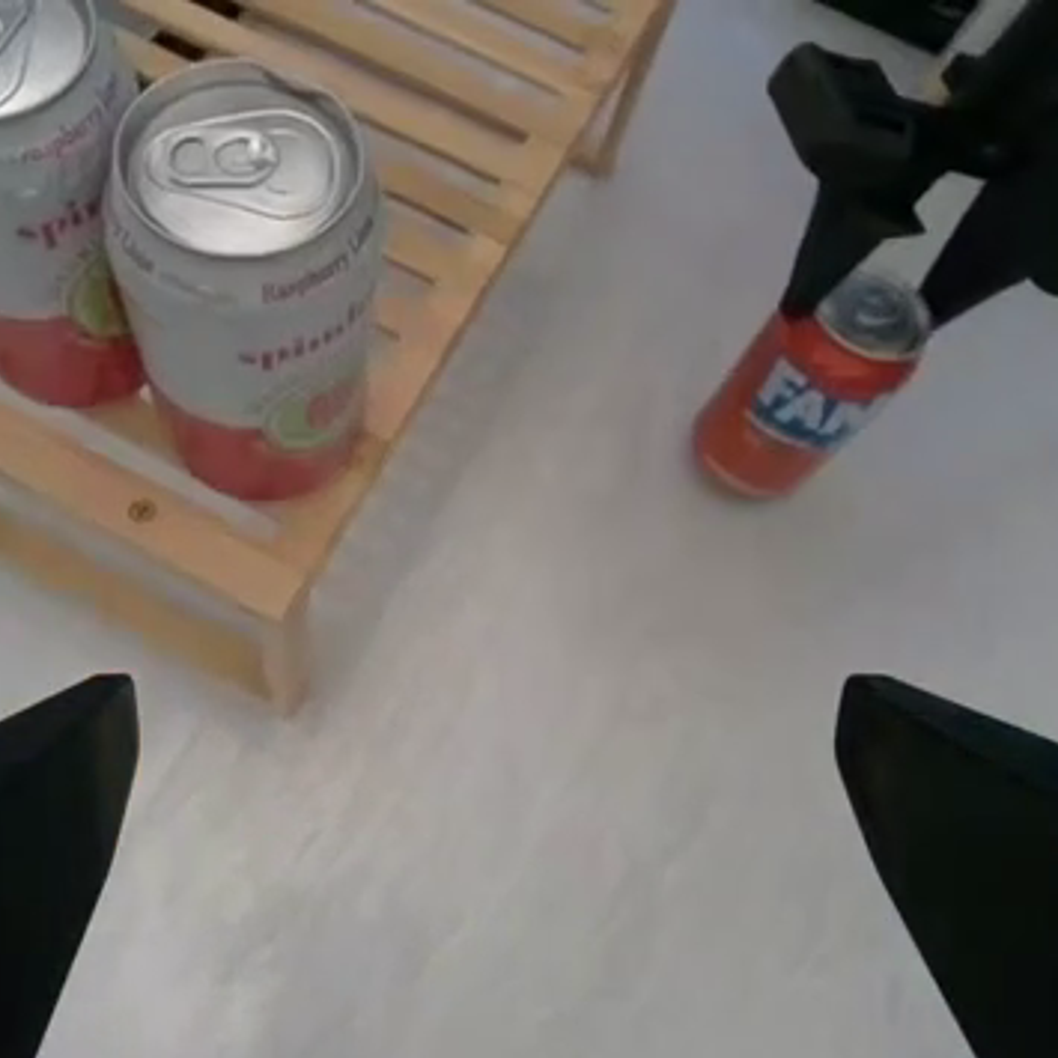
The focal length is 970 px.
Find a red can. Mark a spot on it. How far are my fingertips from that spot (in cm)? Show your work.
Where the fingertips would meet: pixel (479, 715), depth ~ 11.0 cm
Red can: pixel (830, 362), depth ~ 40.3 cm
Forward = object depth - fingertip depth = 40.3 - 11.0 = 29.3 cm
Right of the fingertips ~ 17.5 cm
Down from the fingertips ~ -9.7 cm
Straight-line distance = sqrt(forward**2 + right**2 + down**2) = sqrt(29.3**2 + 17.5**2 + (-9.7)**2) = 35.5 cm
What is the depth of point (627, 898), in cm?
43.7
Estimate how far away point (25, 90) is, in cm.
20.8
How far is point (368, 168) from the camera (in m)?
0.209
